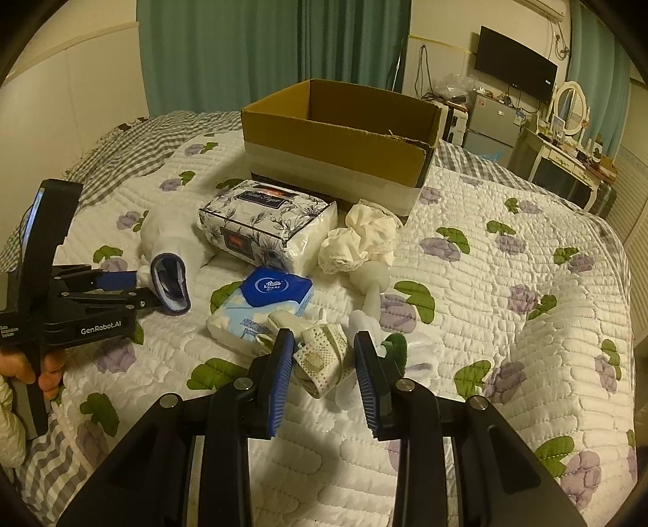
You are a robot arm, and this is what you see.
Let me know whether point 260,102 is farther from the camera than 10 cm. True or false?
True
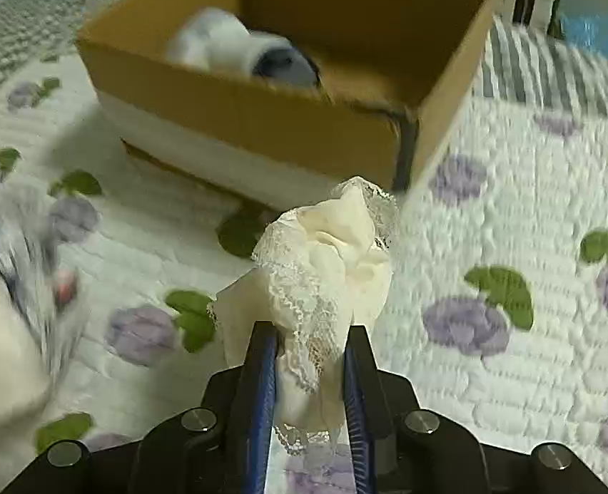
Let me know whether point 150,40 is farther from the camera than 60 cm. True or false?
False
